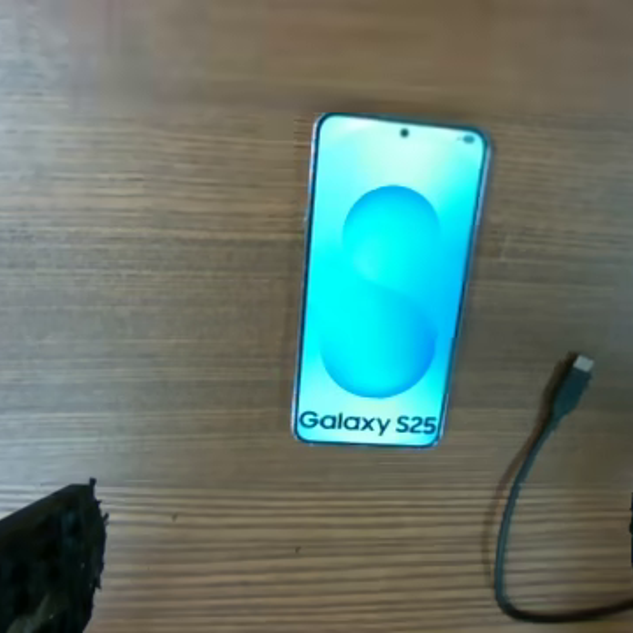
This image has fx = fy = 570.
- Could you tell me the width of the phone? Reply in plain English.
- The phone measures 67 mm across.
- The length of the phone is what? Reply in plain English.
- Lengthwise, the phone comes in at around 143 mm.
